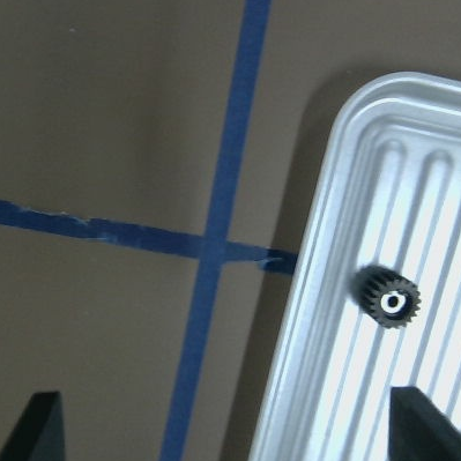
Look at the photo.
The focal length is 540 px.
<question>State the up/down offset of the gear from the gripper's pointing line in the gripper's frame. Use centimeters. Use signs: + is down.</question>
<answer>-1.7</answer>
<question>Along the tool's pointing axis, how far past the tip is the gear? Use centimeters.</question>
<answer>5.7</answer>
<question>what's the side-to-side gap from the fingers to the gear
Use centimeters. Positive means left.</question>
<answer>-7.0</answer>
